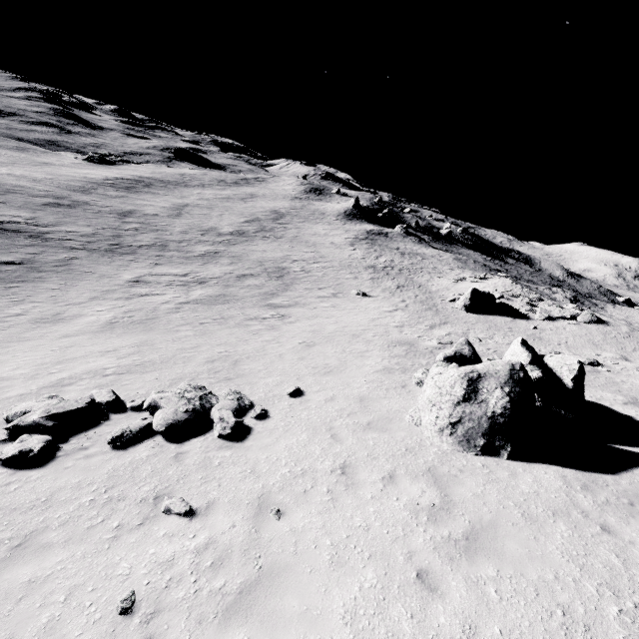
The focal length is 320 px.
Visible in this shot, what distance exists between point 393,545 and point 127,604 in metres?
4.37

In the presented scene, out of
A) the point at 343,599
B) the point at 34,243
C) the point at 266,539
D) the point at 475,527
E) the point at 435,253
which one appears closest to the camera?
the point at 343,599

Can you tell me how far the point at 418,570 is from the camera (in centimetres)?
544

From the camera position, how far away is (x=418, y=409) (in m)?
10.2

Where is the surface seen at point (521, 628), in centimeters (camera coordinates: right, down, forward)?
(293, 448, 463)

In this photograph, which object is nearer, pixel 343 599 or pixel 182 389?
pixel 343 599

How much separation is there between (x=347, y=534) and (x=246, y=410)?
5490 mm

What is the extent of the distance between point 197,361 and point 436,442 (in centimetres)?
1029

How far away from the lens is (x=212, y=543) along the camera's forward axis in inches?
229

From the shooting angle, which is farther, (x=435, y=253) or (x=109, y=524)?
(x=435, y=253)

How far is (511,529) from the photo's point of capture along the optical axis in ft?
20.8

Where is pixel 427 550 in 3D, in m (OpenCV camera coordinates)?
(1.97, 4.21, 5.82)

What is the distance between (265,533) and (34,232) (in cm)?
3759

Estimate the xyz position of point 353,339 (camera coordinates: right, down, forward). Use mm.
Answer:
(2055, 1221, 19062)

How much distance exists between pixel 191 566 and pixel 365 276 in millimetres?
36515

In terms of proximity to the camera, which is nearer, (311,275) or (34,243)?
(34,243)

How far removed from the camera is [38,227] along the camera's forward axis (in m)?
31.8

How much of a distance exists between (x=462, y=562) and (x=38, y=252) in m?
34.7

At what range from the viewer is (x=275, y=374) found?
13.5 meters

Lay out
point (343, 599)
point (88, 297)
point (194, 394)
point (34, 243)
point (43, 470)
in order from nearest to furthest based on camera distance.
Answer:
point (343, 599) → point (43, 470) → point (194, 394) → point (88, 297) → point (34, 243)

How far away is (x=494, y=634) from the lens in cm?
455

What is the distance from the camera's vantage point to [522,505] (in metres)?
6.96

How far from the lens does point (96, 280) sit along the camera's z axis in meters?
24.8
